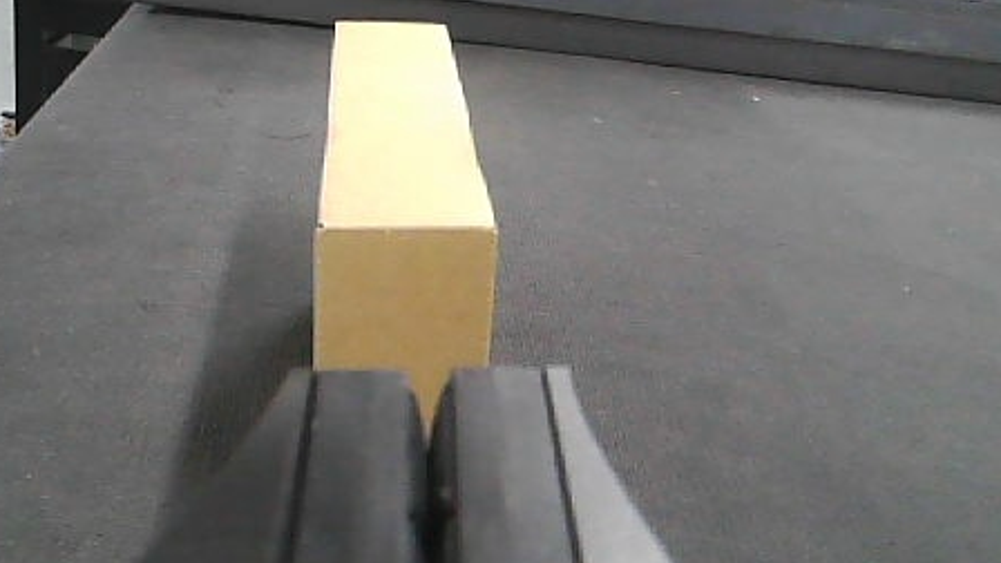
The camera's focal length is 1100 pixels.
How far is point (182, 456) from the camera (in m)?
0.445
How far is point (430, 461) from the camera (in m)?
0.096
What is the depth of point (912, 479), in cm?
48.7
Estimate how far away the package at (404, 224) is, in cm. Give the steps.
Physical size ≈ 5.3 cm
Edges: (319, 221), (497, 228)
Size in the image = √((497 − 319)² + (228 − 221)²) = 178 px
Depth = focal length × physical size / size in the image = 1100 × 5.3 / 178 = 32.8 cm
